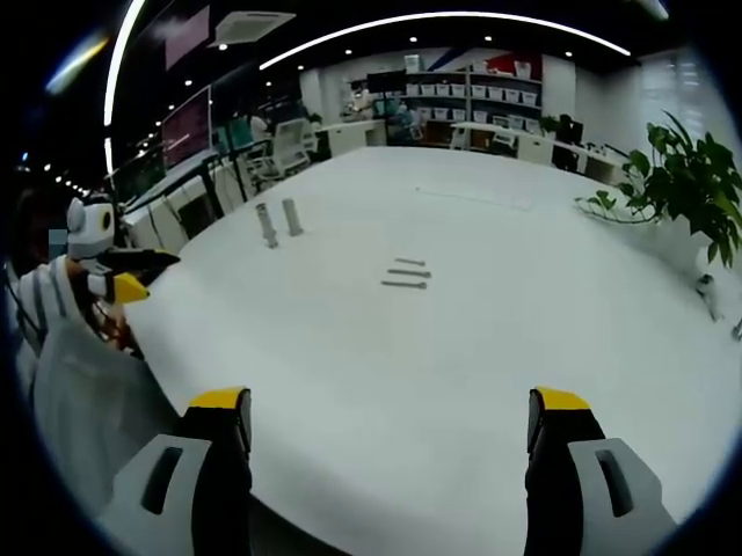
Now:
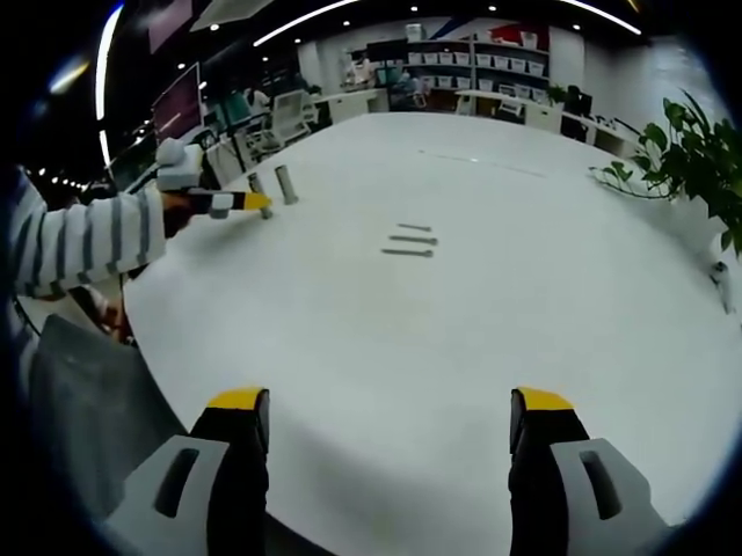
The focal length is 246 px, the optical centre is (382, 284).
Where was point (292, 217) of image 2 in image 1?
[296, 247]
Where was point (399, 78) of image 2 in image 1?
[397, 109]
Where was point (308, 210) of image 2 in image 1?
[311, 241]
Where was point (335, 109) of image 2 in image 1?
[334, 139]
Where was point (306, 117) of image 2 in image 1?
[306, 146]
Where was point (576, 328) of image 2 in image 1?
[558, 349]
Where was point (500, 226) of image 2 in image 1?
[488, 259]
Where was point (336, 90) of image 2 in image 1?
[336, 120]
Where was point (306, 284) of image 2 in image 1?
[310, 310]
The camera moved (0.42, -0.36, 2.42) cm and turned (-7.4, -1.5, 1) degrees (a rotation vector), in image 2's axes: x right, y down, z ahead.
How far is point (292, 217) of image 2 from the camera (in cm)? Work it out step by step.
Same point in image 1: (296, 247)
Lens distortion: small
Corrected for the turn = (296, 247) rotated by (7.4, 1.5, -1) degrees = (300, 216)
Disparity in x = 300 - 292 = 8 px, too small to triangulate
Estimated depth ≈ 33.6 cm
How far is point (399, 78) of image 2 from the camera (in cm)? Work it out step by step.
Same point in image 1: (397, 109)
Lens distortion: too large to triangulate
Estimated depth ≈ 273.7 cm
